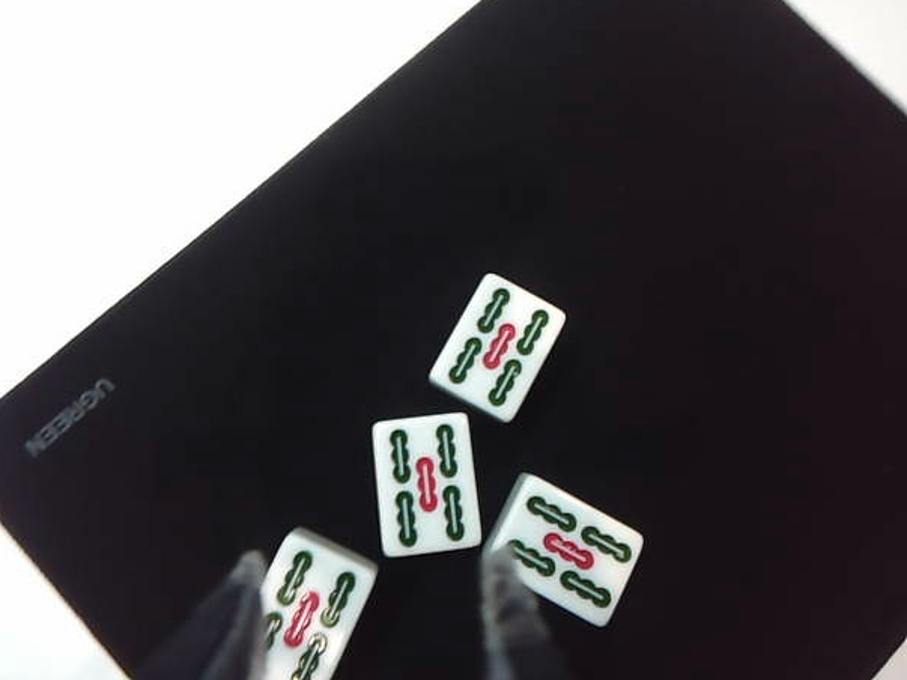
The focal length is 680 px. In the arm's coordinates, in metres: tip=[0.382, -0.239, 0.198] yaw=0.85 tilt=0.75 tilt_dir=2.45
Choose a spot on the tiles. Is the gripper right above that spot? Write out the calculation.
Tiles: at (427, 485)
Spot straight below the gripper: (416, 535)
Gap right in the image ≈ 0.003 m
Gap up in the image ≈ 0.017 m
Image right, in the arm's axes = (cos(yaw), sin(yaw)) = (cos(0.85), sin(0.85)) = (0.660, 0.751)
Image up, in the arm's axes = (-sin(yaw), cos(yaw)) = (-0.751, 0.660)
Move = gap right · image right + gap up · image up = 0.003 · (0.660, 0.751) + 0.017 · (-0.751, 0.660) = (-0.011, 0.013) m
New position = tip + move = (0.382, -0.239) + (-0.011, 0.013) = (0.371, -0.226) m
Length of the move = √((-0.011)² + 0.013²) = 0.017 m
Lined up (within 0.02 m)? 0.017 < 0.02, so yes
